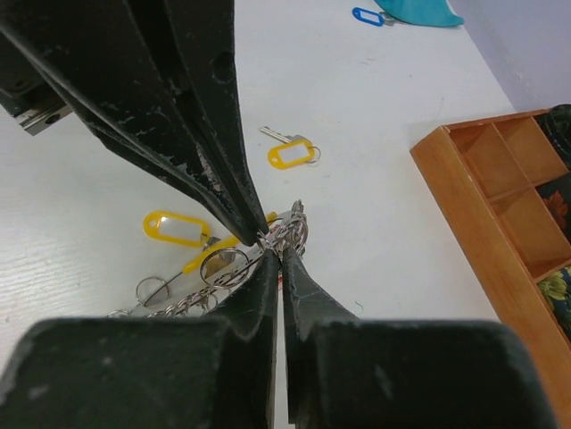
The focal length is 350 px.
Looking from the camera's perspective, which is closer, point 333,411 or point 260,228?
point 333,411

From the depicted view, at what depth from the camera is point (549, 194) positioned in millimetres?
366

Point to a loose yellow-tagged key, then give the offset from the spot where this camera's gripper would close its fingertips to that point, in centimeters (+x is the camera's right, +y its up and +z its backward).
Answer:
(293, 153), offset (0.9, 7.5, -17.8)

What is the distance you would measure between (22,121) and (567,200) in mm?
444

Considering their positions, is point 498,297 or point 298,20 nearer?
point 498,297

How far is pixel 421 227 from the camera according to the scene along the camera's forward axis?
13.80 inches

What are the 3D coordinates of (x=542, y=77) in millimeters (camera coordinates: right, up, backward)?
(369, 198, -494)

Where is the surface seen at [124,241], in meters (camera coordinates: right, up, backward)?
(-0.113, -0.018, -0.243)

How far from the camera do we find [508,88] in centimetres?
52.4

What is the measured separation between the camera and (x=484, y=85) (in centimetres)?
50.7

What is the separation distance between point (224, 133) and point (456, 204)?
1.010 ft

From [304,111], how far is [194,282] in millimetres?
205

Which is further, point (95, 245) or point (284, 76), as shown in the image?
point (284, 76)

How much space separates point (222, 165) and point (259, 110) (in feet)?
0.753

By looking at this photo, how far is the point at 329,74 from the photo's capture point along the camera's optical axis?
391 mm

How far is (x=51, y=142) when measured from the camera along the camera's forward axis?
251mm

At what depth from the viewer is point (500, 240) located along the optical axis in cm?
32.1

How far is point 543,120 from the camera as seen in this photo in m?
0.430

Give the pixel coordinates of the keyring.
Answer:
[291, 231]
